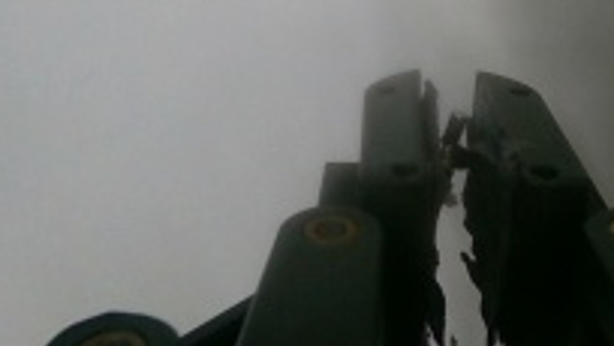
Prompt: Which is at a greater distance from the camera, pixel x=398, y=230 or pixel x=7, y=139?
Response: Pixel x=7, y=139.

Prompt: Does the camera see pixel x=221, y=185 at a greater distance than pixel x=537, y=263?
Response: Yes.

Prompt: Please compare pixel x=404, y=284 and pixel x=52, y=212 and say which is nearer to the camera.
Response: Pixel x=404, y=284.

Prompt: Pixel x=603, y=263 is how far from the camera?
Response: 6.7 centimeters.

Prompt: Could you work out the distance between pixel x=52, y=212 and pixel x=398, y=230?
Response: 10.2 centimeters.

